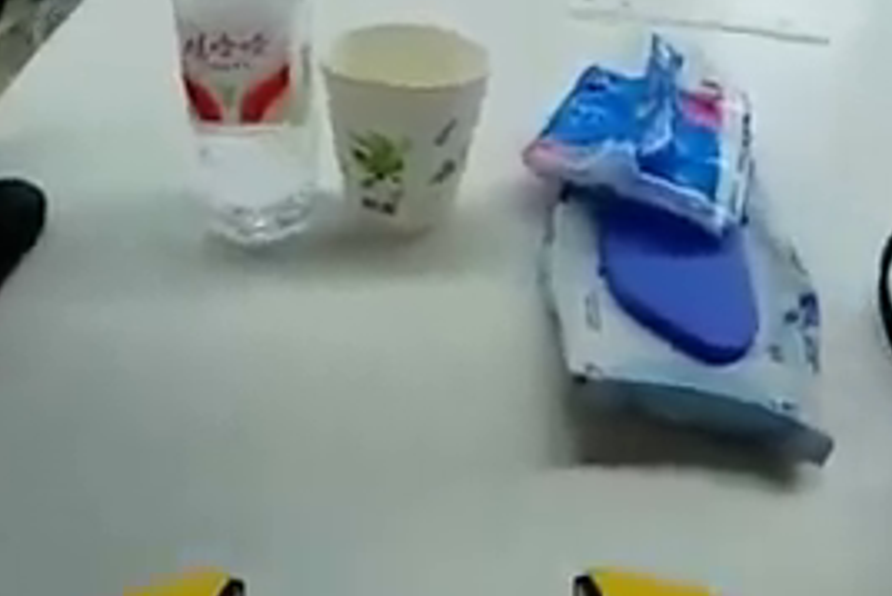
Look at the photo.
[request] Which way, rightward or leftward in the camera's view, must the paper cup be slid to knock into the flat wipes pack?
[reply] Rightward.
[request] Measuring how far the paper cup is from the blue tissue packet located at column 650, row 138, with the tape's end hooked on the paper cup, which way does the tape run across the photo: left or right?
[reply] Right.
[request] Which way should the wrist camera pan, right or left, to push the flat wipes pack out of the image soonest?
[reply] Left.
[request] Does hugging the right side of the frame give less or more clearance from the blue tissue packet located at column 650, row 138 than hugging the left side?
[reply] Less.
